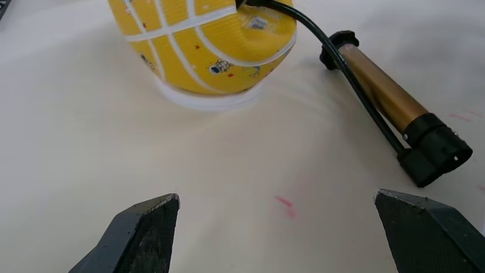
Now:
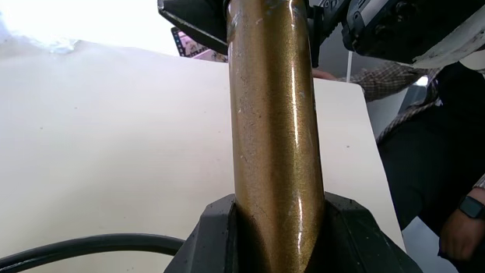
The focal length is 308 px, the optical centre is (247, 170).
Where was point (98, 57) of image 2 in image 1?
out of view
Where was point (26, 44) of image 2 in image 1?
out of view
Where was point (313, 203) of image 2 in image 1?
on the gripper
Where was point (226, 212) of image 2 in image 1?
on the gripper
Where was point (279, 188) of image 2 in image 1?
moved
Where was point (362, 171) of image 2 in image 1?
[474, 53]
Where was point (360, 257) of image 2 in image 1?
on the gripper
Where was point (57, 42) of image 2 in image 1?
out of view
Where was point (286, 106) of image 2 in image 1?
moved
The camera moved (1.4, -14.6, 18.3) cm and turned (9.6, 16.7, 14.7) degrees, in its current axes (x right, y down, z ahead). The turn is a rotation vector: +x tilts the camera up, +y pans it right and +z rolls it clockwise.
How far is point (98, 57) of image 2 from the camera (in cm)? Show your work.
In image 1: out of view, so can't triangulate
Depth by eye ~ 52.6 cm
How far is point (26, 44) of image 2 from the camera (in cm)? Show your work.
In image 1: out of view, so can't triangulate
Depth by eye ~ 50.6 cm
